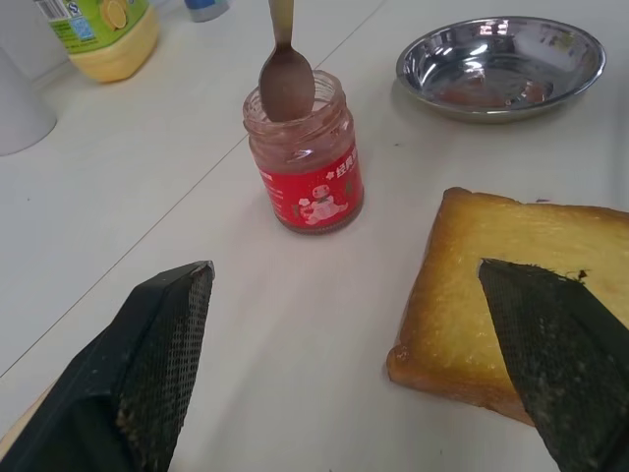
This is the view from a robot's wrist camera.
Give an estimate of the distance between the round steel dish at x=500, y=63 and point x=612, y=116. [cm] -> 9.5cm.
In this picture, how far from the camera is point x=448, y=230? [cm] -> 19.0cm.
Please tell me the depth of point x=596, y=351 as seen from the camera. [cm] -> 6.1cm.
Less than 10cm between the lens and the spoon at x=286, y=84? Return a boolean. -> False
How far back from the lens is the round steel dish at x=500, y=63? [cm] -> 31.0cm.
